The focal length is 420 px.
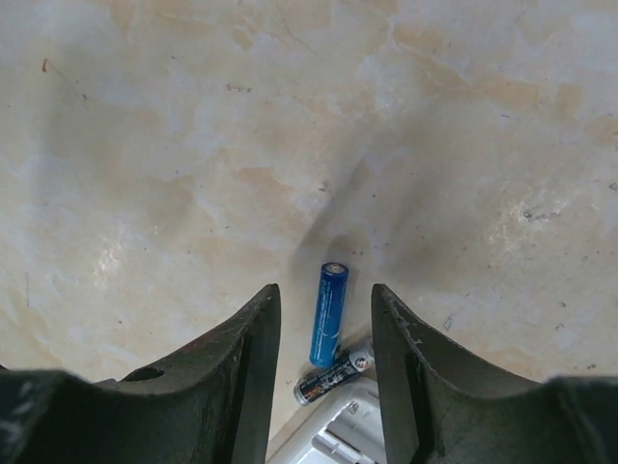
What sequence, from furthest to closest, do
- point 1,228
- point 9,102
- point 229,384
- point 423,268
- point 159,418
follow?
point 1,228, point 9,102, point 423,268, point 229,384, point 159,418

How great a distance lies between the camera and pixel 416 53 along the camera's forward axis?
0.413 feet

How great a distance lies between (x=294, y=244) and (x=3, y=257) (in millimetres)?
144

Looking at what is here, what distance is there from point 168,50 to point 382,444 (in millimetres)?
172

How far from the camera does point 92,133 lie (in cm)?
16.7

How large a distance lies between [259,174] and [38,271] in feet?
0.405

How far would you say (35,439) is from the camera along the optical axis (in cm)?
3.2

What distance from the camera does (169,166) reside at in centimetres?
16.2

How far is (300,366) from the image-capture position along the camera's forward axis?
0.591 feet

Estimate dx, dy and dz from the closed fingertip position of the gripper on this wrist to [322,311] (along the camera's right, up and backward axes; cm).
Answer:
(-0.1, -0.8, -0.8)

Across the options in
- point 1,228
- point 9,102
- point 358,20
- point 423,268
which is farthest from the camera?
point 1,228

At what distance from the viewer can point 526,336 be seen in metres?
0.148

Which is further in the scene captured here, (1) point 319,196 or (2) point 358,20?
(1) point 319,196

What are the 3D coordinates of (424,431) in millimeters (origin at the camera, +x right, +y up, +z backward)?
(17, -30, -61)

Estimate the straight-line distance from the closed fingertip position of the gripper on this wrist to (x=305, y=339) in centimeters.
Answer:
3.5

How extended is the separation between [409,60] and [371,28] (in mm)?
15

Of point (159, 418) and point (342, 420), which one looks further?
point (342, 420)

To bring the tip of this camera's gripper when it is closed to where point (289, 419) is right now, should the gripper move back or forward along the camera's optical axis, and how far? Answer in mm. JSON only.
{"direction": "forward", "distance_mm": 44}

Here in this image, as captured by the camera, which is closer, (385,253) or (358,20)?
(358,20)

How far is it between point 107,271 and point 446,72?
0.160 meters

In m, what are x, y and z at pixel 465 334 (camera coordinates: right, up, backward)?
(0.060, -0.039, -0.154)

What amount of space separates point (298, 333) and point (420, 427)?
0.113 m

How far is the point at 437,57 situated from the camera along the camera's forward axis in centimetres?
12.4

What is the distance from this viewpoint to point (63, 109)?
16.6 cm

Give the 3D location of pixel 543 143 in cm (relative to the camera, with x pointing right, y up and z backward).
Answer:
(7.3, 2.7, -12.5)

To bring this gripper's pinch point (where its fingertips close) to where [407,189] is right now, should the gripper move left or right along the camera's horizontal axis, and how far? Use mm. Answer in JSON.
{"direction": "right", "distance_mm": 28}

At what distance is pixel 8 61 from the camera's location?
0.165 meters
